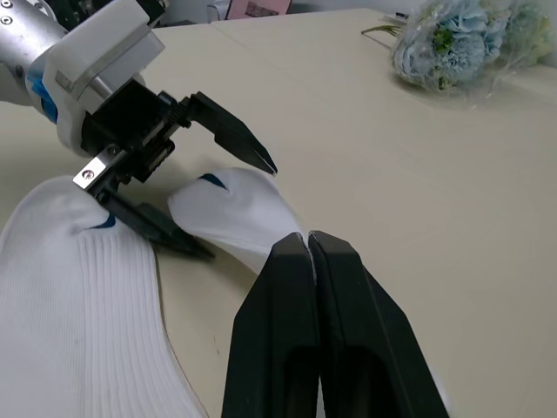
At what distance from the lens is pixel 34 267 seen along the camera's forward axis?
0.19 m

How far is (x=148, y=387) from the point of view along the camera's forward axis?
0.14 m

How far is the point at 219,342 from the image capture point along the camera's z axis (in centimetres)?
16.4

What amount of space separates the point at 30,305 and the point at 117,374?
0.219 feet

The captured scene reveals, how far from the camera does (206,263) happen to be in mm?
200

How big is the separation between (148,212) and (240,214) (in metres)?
0.06

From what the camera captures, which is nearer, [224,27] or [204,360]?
[204,360]

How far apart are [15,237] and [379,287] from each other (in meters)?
0.23

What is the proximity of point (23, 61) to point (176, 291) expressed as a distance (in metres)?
0.15

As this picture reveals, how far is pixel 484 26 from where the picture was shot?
366mm

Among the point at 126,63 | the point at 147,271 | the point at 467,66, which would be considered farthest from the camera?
the point at 467,66

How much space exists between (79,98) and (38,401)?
0.432 ft

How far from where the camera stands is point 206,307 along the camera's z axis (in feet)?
0.58

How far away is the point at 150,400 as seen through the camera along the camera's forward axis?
0.14 m

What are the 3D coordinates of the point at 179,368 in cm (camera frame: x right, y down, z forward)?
(-4.4, 7.2, 15.2)

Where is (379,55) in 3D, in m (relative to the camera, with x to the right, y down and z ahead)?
(0.157, -0.236, 0.525)

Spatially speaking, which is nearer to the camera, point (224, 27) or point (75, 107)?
point (75, 107)

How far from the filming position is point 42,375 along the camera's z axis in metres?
0.15

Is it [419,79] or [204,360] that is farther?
[419,79]

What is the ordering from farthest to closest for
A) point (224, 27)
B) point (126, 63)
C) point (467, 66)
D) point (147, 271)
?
point (224, 27) → point (467, 66) → point (147, 271) → point (126, 63)

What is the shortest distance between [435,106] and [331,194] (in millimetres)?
223

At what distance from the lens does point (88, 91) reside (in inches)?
5.93

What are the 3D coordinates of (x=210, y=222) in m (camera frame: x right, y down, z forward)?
(-0.040, 0.009, 0.202)
